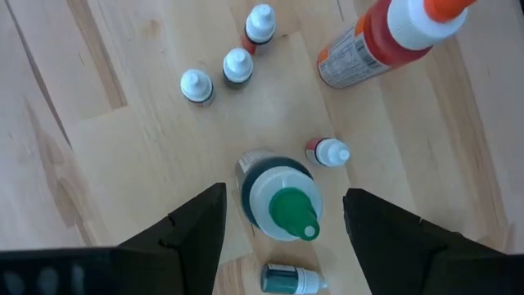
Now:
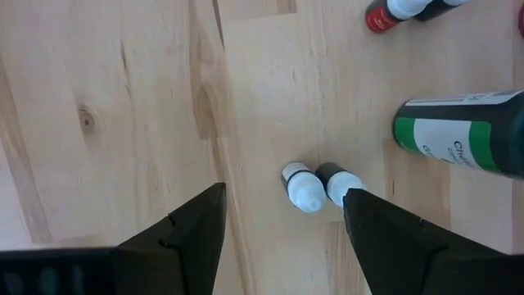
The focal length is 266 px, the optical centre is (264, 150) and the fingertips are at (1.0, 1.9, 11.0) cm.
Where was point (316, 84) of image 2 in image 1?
[160, 158]
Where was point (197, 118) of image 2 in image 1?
[60, 209]
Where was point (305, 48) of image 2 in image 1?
[143, 132]
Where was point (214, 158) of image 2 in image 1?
[85, 241]
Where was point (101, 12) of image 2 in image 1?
out of view
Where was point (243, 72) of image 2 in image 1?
[93, 163]
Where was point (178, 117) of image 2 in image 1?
[42, 213]
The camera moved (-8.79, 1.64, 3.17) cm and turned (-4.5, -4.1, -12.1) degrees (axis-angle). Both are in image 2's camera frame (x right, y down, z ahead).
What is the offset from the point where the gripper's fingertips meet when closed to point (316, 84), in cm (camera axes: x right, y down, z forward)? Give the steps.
In image 1: (160, 158)
Lens distortion: small
Corrected for the turn = (160, 158) rotated by (4.5, 4.1, 12.1) degrees = (184, 118)
Disparity in x = 184 - 316 = -132 px
Pixels from centre = 184 - 264 = -80 px
Depth = (focal length × move right - pixels from centre × move ahead) / disparity = (266 × (-8.79) - (-80) × 3.17) / (-132) = (-2338.14 - (-253.6)) / (-132) = -2084.54 / (-132) = 15.8 cm
Right of the camera = (x - centre x) × depth / focal length = (316 - 264) × 15.8 / 266 = 3.1 cm
Down from the camera = (y - centre y) × depth / focal length = (84 - 150) × 15.8 / 266 = -3.9 cm
From the fingertips = (right, down, depth) - fingertips = (3.1, -3.9, 15.8) - (1.0, 1.9, 11.0) = (2.1, -5.8, 4.8) cm
If I closed now, would that point be between the fingertips? no
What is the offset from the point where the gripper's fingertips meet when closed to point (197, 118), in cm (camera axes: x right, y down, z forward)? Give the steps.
In image 1: (60, 209)
Lens distortion: small
Corrected for the turn = (60, 209) rotated by (4.5, 4.1, 12.1) degrees = (85, 146)
Disparity in x = 85 - 197 = -112 px
Pixels from centre = 85 - 264 = -179 px
Depth = (focal length × move right - pixels from centre × move ahead) / disparity = (266 × (-8.79) - (-179) × 3.17) / (-112) = (-2338.14 - (-567.43)) / (-112) = -1770.71 / (-112) = 15.8 cm
Right of the camera = (x - centre x) × depth / focal length = (197 - 264) × 15.8 / 266 = -4.0 cm
Down from the camera = (y - centre y) × depth / focal length = (118 - 150) × 15.8 / 266 = -1.9 cm
From the fingertips = (right, down, depth) - fingertips = (-4.0, -1.9, 15.8) - (1.0, 1.9, 11.0) = (-5.0, -3.8, 4.8) cm
If I closed now, would that point be between the fingertips? no
